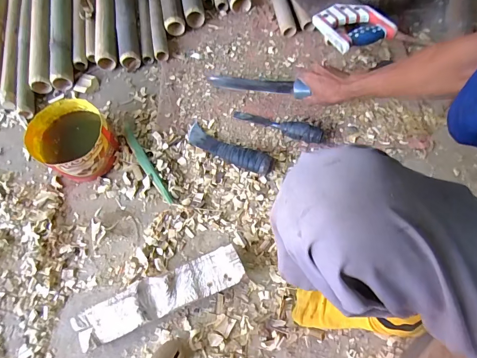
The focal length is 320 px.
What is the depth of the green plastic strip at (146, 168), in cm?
69.3
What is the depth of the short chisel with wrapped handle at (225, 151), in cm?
67.5
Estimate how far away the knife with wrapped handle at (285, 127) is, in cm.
70.3
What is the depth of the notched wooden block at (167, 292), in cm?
57.5
